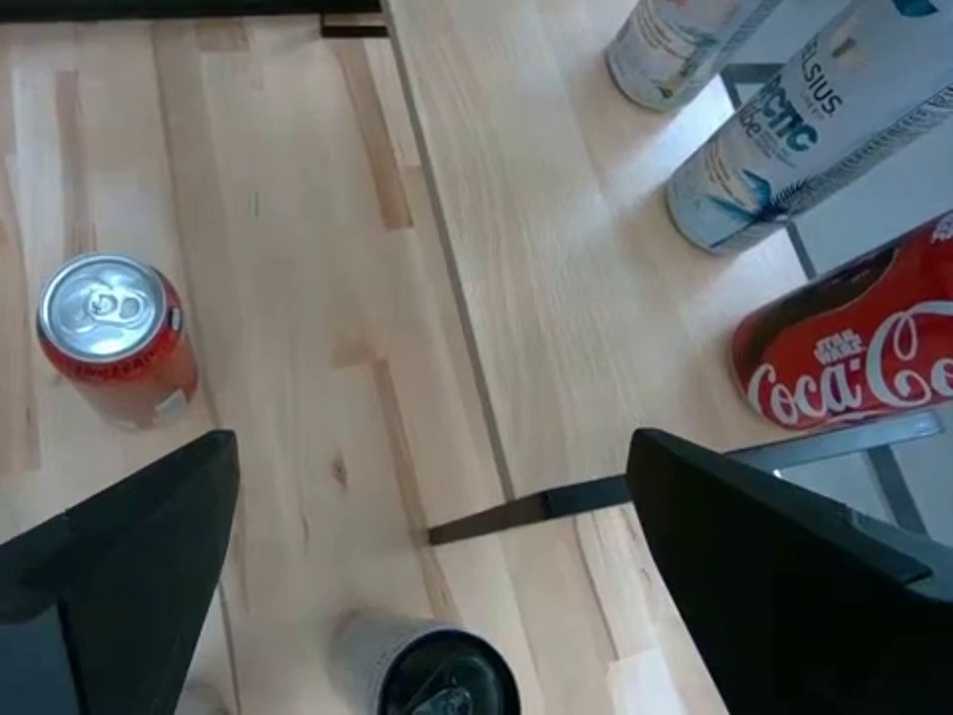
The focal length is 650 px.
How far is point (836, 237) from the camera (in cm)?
169.2
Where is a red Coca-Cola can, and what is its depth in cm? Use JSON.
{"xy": [896, 338], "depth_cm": 23.0}
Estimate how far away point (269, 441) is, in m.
0.406
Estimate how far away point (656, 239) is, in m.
0.332
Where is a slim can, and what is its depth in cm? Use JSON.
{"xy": [904, 58], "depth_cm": 21.7}
